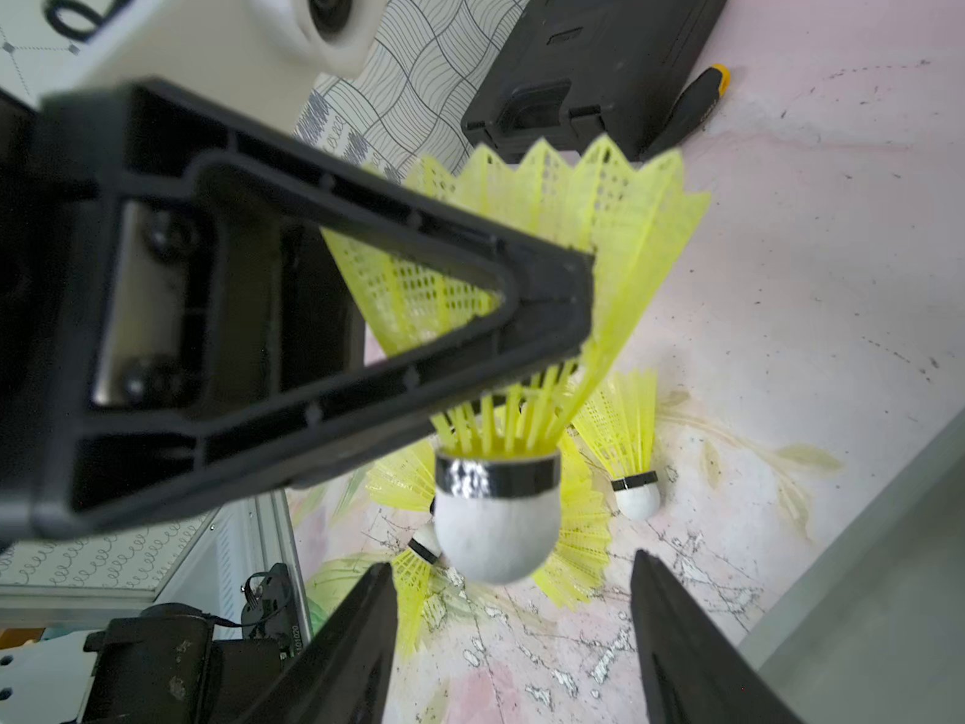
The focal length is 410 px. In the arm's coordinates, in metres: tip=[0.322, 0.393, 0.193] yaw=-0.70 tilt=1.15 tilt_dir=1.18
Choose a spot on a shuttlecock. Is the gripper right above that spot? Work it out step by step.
Shuttlecock: at (615, 418)
Spot straight below the gripper: (512, 582)
Error right in the picture ~ -0.015 m (measured in the arm's xy plane; from this camera angle, the point appears right of the landing spot)
Error up in the picture ~ 0.092 m
Picture right, in the arm's axes = (cos(yaw), sin(yaw)) = (cos(-0.70), sin(-0.70)) = (0.765, -0.644)
Picture up, in the arm's axes = (-sin(yaw), cos(yaw)) = (0.644, 0.765)
Move = error right * picture right + error up * picture up = -0.015 * (0.765, -0.644) + 0.092 * (0.644, 0.765) = (0.048, 0.080) m
New position = tip + move = (0.322, 0.393) + (0.048, 0.080) = (0.370, 0.473) m
Distance to move = sqrt(0.048**2 + 0.080**2) = 0.093 m
Lined up (within 0.02 m)? 0.093 >= 0.02, so no
